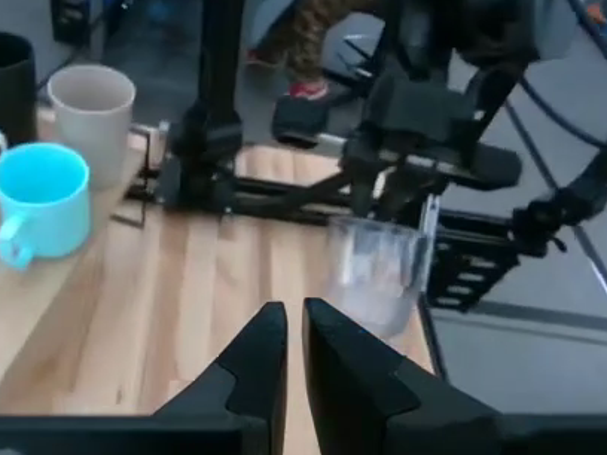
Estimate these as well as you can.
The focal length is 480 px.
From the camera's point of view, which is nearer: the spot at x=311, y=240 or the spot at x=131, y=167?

spot at x=131, y=167

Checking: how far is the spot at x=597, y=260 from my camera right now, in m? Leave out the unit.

2.53

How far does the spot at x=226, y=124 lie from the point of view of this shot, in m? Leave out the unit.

0.67

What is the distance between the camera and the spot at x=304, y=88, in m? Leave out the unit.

2.77

